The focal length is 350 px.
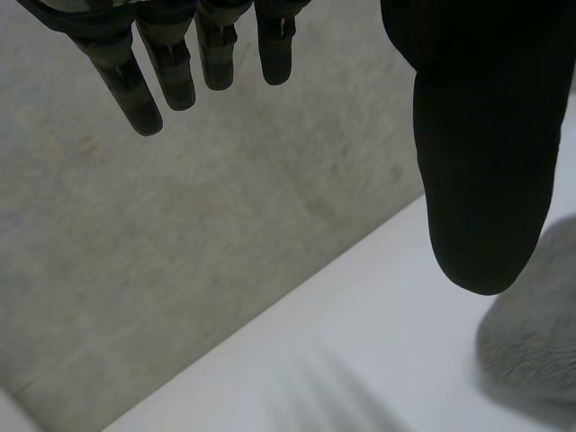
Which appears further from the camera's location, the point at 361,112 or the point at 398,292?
the point at 361,112

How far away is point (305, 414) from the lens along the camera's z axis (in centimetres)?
37.3

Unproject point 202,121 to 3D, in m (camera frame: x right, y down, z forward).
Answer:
(-0.152, -0.171, 0.620)

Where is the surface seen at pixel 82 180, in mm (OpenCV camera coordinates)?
(-337, -63, 573)

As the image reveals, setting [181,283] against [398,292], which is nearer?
[398,292]

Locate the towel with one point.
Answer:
(531, 334)

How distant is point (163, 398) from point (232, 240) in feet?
0.931

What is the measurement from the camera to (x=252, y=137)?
0.645 meters

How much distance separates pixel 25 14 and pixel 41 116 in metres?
0.153

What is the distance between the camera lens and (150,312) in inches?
24.04

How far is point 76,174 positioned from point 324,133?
43.9 cm

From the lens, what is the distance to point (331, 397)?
374 millimetres

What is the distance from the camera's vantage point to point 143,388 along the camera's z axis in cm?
61.3

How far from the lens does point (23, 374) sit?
56.4cm

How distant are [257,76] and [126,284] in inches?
17.07

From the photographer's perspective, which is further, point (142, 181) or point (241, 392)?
point (142, 181)

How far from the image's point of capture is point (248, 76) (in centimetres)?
63.8

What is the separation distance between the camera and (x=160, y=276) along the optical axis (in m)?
0.613
